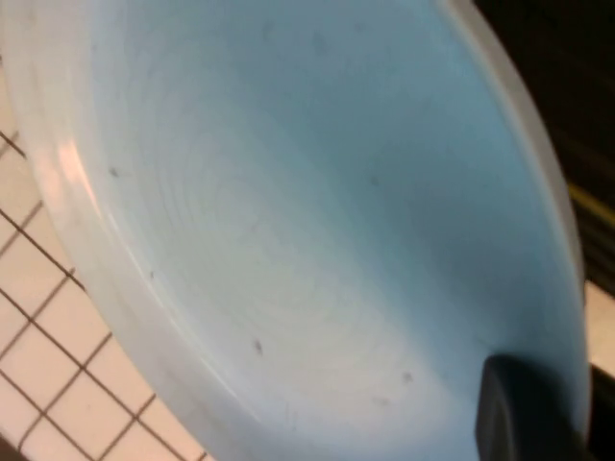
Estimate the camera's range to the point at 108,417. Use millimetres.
about 418 mm
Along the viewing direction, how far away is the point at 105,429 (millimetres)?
about 418 mm
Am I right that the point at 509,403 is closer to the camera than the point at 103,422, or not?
yep
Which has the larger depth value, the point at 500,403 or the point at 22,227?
the point at 22,227
